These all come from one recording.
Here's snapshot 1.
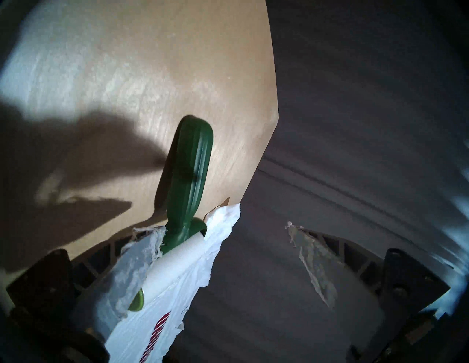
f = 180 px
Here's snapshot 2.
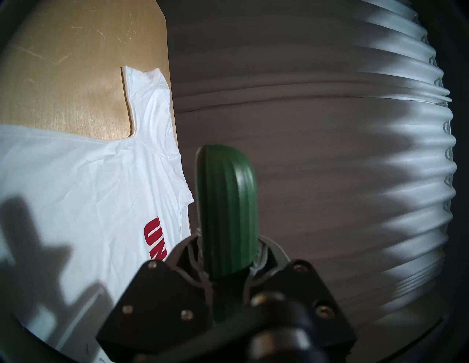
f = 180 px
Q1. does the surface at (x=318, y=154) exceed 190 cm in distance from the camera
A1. No.

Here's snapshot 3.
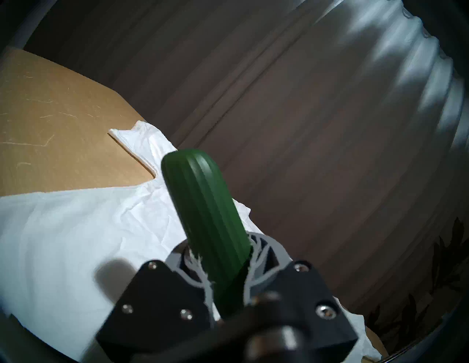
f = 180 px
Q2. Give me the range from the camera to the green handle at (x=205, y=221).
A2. 8.7 cm.

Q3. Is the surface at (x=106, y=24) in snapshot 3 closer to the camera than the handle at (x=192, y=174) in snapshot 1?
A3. No.

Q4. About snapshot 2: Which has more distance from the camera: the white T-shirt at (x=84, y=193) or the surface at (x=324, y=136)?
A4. The surface at (x=324, y=136).

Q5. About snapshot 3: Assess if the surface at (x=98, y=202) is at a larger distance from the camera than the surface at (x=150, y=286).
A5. Yes.

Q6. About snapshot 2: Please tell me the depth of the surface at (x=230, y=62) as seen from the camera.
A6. 96.3 cm.

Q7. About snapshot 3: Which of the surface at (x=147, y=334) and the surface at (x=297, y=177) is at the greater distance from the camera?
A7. The surface at (x=297, y=177).

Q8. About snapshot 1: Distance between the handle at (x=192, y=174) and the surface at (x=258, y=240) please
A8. 102.7 cm.

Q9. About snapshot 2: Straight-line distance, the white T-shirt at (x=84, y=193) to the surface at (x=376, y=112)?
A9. 145.5 cm.

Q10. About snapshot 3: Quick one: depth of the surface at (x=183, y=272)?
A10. 8.0 cm.

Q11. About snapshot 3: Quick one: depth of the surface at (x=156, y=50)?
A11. 103.3 cm.

